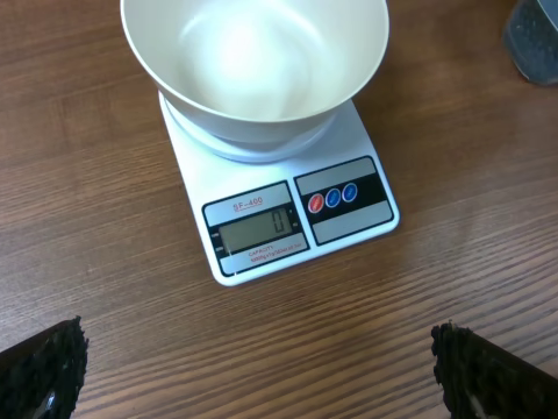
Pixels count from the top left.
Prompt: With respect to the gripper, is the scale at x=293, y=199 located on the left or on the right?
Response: right

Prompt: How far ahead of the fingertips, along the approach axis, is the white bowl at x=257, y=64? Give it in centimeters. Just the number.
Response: 24.3

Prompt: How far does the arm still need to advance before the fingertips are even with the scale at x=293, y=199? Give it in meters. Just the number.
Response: 0.190

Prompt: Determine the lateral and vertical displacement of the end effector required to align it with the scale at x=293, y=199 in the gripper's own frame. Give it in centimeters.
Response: 1.9 right, 4.7 down

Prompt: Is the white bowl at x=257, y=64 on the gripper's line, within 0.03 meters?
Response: No.

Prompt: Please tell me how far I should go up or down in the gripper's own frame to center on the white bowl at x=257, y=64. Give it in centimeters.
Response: 4.5 up

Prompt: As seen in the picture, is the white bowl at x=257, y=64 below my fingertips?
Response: No.

